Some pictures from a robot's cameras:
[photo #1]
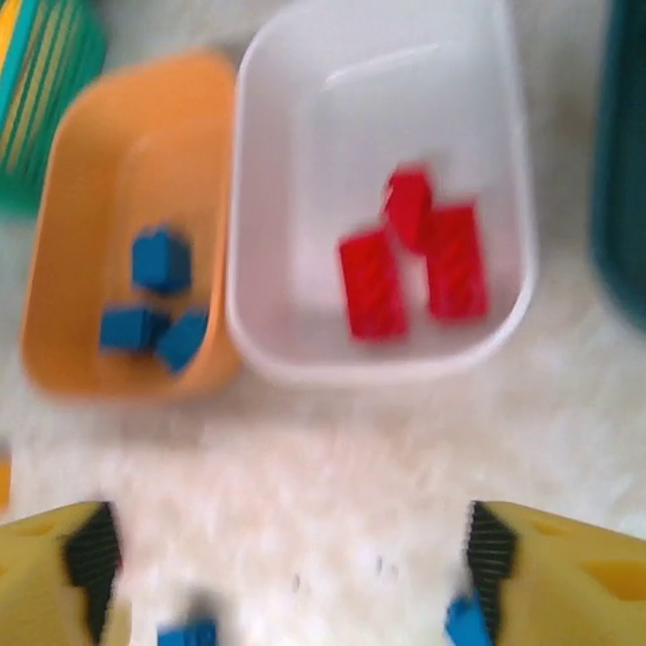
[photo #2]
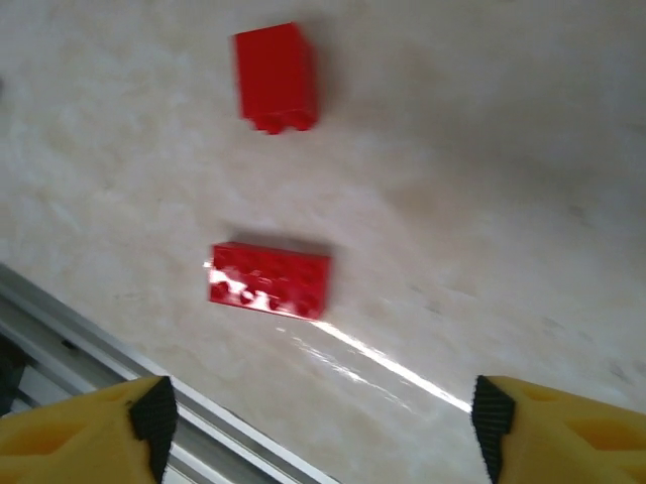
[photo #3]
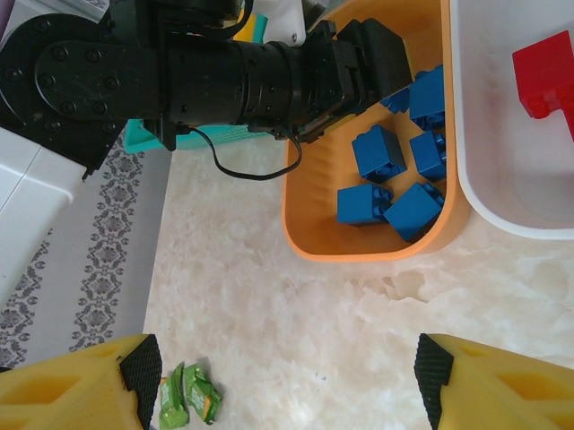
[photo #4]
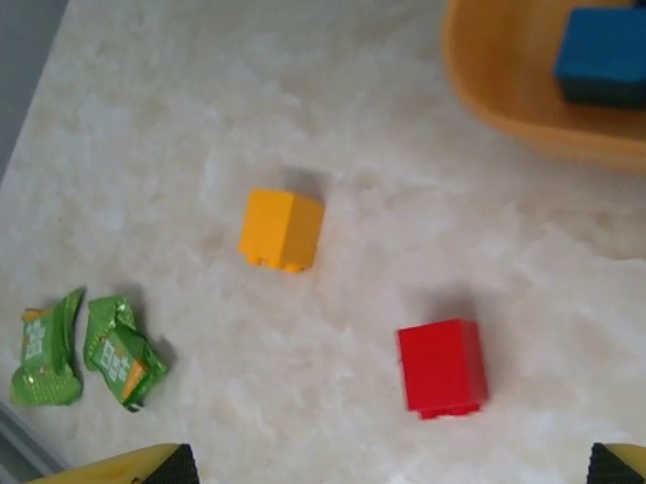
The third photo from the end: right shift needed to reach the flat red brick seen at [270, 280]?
no
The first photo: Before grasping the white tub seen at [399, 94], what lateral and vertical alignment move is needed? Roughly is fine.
8 centimeters right, 6 centimeters up
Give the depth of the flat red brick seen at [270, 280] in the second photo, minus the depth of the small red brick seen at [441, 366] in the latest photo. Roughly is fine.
-4 centimeters
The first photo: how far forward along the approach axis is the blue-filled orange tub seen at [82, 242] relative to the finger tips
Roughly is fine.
about 34 centimeters
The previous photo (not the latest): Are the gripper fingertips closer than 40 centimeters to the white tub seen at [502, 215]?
yes
